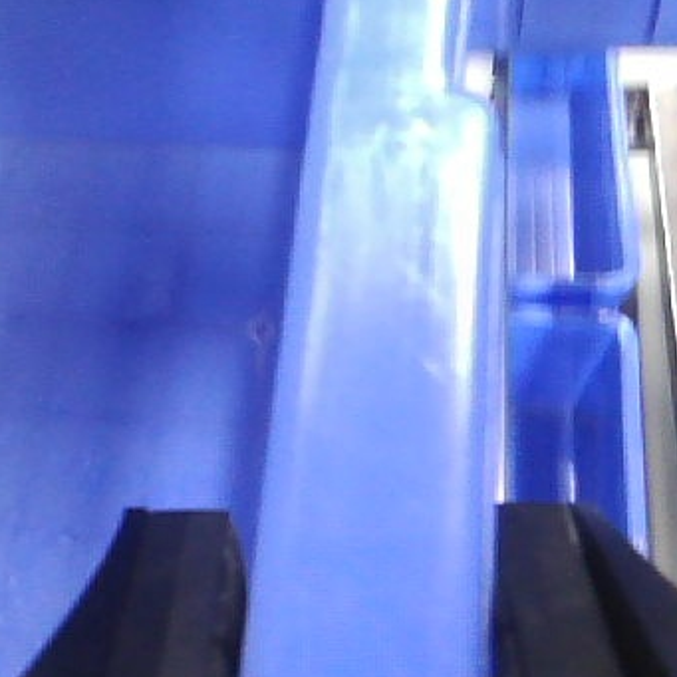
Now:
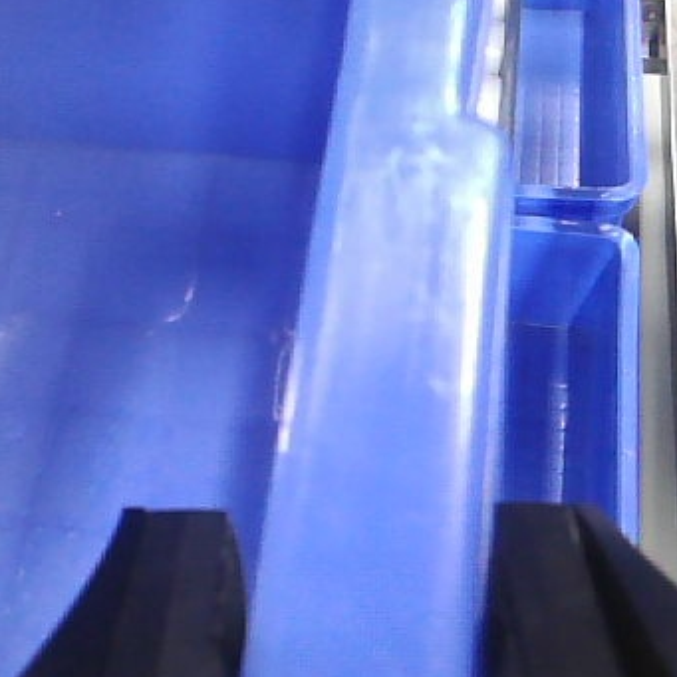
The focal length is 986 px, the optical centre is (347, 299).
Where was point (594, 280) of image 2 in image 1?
[595, 366]
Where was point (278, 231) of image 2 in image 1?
hidden
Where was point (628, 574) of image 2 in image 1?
on the gripper
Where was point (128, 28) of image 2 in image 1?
[138, 226]
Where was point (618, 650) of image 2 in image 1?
on the gripper
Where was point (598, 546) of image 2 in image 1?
on the gripper
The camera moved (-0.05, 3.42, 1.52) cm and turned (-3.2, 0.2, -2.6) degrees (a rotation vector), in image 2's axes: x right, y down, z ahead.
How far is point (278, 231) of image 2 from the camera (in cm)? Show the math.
Match in image 1: hidden, so can't triangulate
Estimated depth ≈ 32.1 cm
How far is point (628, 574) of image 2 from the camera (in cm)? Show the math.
Match in image 1: it moves with the camera, so can't triangulate
Estimated depth ≈ 9.7 cm
